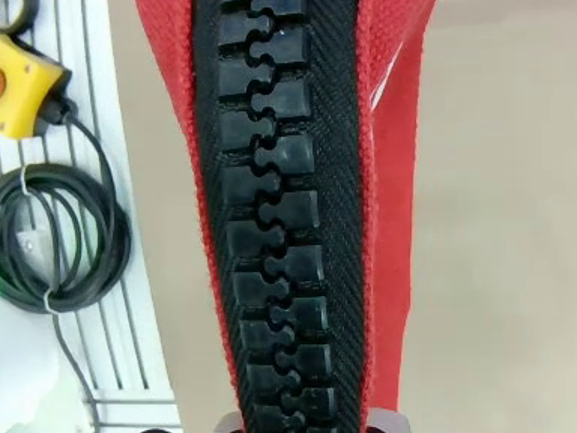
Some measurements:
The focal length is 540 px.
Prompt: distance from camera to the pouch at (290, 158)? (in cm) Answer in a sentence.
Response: The pouch at (290, 158) sits about 6.8 centimetres away.

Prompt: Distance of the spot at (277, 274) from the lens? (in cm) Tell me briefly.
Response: 7.3 centimetres or so.

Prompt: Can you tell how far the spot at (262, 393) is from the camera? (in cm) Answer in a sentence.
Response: I'd estimate 7.8 centimetres.

